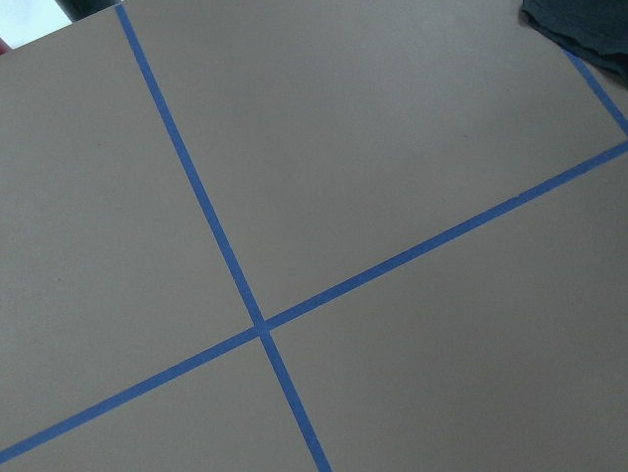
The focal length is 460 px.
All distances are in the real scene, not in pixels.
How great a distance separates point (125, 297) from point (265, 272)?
0.13 meters

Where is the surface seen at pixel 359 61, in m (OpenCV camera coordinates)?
(0.048, -0.184, 0.487)

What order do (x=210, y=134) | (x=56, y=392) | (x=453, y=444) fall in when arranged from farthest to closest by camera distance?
(x=210, y=134)
(x=56, y=392)
(x=453, y=444)

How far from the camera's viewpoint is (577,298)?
412 millimetres

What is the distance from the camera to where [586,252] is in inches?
16.62

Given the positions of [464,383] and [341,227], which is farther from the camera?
[341,227]

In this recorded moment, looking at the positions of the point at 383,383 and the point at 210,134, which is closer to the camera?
the point at 383,383

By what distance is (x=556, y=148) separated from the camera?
1.477ft

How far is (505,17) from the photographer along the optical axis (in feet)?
1.61

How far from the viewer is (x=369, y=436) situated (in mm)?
391

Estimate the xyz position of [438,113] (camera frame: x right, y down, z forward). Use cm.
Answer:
(12.5, -12.3, 46.7)

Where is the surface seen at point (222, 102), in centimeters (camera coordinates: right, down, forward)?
(-9.5, -13.9, 48.3)

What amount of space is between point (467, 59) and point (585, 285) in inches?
9.95

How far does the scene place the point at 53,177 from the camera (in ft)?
1.54

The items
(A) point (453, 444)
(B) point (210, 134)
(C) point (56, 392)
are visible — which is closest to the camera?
(A) point (453, 444)

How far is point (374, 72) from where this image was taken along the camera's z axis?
48.3cm

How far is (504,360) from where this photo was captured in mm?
401

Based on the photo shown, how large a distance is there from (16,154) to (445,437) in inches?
19.71

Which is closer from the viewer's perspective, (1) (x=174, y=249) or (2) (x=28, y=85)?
(1) (x=174, y=249)

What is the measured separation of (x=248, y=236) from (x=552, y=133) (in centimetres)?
31.4

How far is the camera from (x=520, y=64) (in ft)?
1.56

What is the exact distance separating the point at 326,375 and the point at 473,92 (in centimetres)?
31.4

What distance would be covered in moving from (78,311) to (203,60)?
28.7cm
